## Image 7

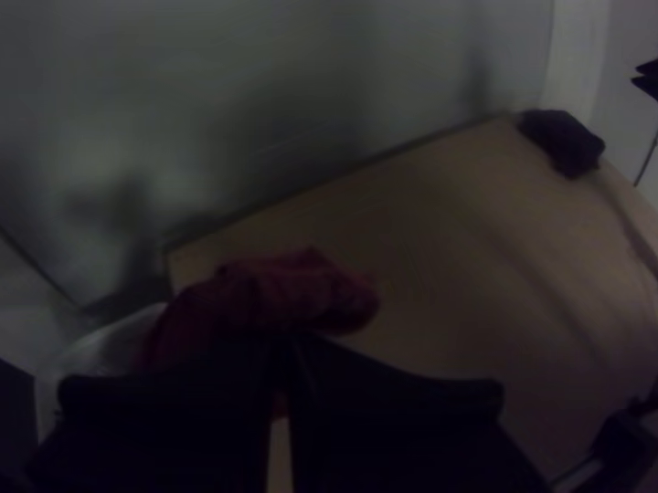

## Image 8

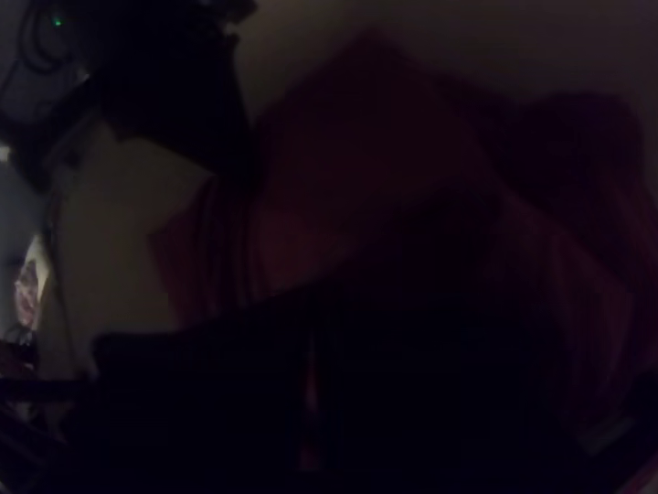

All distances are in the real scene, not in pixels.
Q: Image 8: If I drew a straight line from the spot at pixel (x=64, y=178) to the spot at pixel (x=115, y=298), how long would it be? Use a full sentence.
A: The segment joining the spot at pixel (x=64, y=178) and the spot at pixel (x=115, y=298) has a length of 27.6 cm.
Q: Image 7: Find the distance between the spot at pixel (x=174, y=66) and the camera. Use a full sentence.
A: Relative to the camera, the spot at pixel (x=174, y=66) sits at a depth of 44.6 cm.
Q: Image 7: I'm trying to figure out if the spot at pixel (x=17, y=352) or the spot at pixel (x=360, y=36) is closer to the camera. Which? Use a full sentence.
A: Out of the spot at pixel (x=17, y=352) and the spot at pixel (x=360, y=36), closest to the camera is the spot at pixel (x=360, y=36).
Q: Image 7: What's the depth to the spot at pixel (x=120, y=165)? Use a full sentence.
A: From where the picture was taken, the spot at pixel (x=120, y=165) is about 51.5 cm away.
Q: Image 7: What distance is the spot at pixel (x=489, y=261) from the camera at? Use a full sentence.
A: The spot at pixel (x=489, y=261) sits 50.7 cm from the camera.
